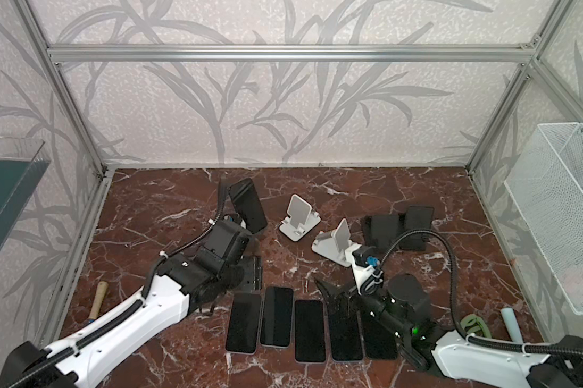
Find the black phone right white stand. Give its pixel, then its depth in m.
(378, 335), 0.733 m
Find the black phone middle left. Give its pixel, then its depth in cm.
(243, 317), 95.4 cm
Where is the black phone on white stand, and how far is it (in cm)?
(280, 296), 97.0 cm
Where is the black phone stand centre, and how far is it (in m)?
(380, 230), 1.005 m
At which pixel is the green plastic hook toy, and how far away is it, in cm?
(472, 324), 91.0 cm
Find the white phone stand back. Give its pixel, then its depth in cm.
(301, 218), 103.6 cm
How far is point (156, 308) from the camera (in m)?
0.521
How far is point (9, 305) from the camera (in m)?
0.869
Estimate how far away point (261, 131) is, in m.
1.190
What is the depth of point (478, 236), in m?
1.084
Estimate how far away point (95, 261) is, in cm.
103.4
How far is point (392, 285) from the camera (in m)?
0.679
